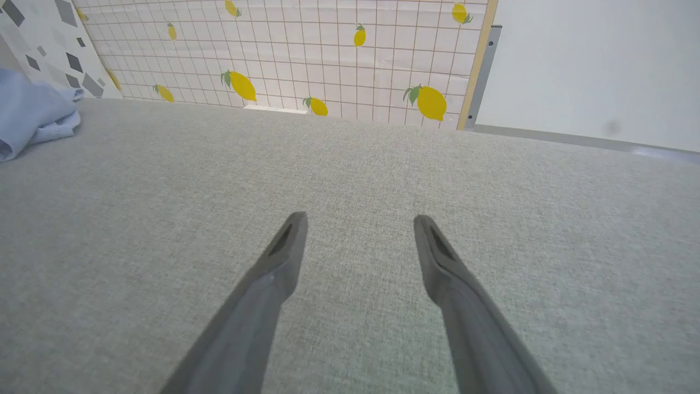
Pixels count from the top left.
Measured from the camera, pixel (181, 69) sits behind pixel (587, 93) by 4.7 inches.
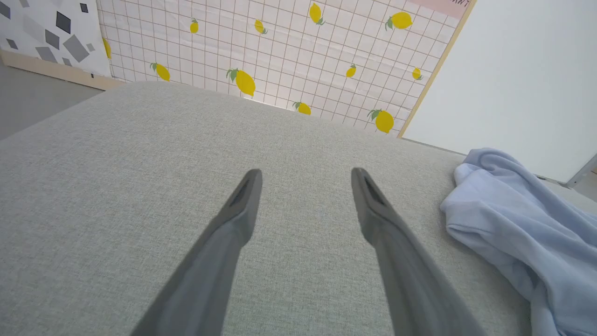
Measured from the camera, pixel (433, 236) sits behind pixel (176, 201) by 1.2 inches.
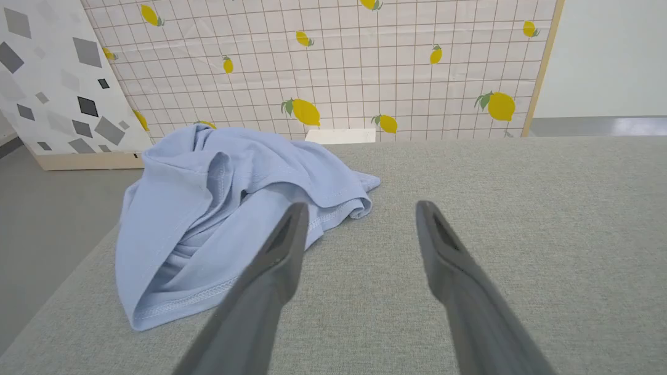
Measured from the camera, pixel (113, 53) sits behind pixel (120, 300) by 26.0 inches.
